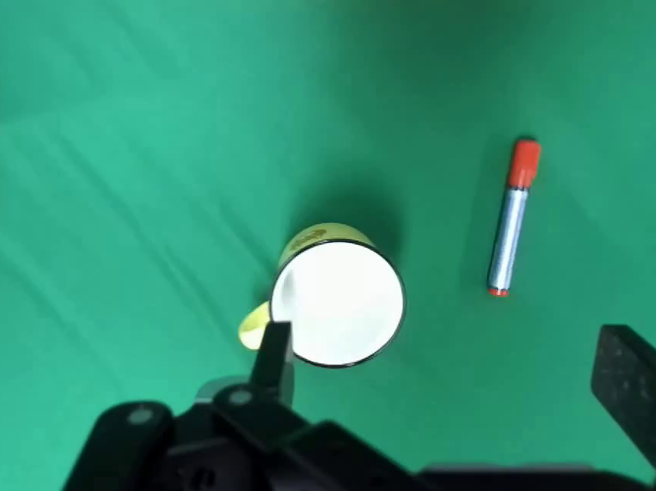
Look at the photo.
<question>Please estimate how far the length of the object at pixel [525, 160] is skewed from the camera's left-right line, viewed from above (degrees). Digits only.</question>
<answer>83</answer>
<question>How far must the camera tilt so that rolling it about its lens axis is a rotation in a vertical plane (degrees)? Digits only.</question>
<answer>75</answer>
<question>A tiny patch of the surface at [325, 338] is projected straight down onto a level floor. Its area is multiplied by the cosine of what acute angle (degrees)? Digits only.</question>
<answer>53</answer>
